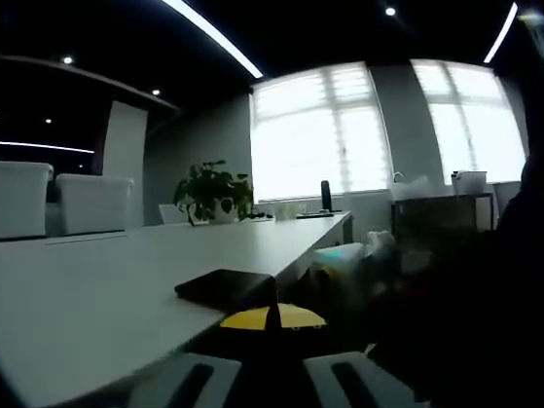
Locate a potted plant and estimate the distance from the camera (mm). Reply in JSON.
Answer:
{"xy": [213, 194], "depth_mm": 969}

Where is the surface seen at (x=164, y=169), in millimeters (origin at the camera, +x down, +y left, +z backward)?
(-652, 2037, -3493)

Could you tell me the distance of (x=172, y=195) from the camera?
133.19 inches

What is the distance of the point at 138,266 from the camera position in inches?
7.65

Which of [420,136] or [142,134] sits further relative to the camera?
[142,134]

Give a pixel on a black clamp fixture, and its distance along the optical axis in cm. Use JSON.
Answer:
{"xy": [226, 288], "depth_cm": 11.1}

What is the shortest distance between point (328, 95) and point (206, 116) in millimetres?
1992

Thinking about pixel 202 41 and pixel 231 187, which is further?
pixel 202 41

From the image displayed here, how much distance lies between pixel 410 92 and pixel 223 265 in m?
2.926

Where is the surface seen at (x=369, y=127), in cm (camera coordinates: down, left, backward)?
(-94.3, -118.7, -218.2)

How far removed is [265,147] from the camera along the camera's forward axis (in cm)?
272.3

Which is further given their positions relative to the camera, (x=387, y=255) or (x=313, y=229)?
(x=313, y=229)

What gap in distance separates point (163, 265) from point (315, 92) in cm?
283.5

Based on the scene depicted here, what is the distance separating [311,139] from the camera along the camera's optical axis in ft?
8.096

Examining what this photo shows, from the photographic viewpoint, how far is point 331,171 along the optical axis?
2.374 metres

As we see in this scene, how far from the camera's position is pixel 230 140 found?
2.919 meters

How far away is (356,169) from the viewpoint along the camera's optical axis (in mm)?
2251

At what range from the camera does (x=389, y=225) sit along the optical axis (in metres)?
2.037

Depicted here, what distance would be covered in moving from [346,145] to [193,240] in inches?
90.69

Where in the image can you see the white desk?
(92, 295)
